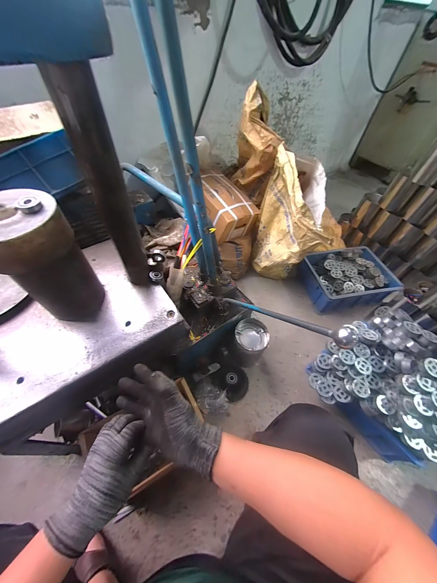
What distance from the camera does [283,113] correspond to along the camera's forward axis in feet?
4.321

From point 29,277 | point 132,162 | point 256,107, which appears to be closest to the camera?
point 29,277

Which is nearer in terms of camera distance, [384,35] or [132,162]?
[132,162]

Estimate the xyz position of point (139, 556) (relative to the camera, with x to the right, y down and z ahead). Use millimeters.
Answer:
(-220, 732, 605)

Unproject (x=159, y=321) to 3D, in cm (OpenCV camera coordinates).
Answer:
(-14.7, 7.3, 54.0)

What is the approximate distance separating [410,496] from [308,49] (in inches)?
79.02

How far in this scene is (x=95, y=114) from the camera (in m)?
0.324

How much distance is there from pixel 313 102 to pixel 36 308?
6.107 feet

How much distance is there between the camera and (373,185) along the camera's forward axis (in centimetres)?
207.3

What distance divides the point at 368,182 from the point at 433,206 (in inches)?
53.00

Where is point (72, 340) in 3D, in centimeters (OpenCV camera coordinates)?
(-33.2, 11.1, 49.8)

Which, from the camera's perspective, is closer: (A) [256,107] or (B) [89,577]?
(B) [89,577]

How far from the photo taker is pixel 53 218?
14.64 inches

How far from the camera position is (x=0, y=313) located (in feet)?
1.656

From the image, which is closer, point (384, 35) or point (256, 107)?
point (256, 107)

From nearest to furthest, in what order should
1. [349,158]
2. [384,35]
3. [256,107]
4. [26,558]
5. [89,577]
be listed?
[26,558] → [89,577] → [256,107] → [384,35] → [349,158]

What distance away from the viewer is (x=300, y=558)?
330 mm

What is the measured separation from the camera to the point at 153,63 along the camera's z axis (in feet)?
1.231

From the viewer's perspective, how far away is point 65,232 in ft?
1.320

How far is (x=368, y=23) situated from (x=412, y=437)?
6.516 feet

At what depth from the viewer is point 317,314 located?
1129mm

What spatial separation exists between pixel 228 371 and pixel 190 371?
0.505 feet

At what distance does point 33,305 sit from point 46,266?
0.759 ft
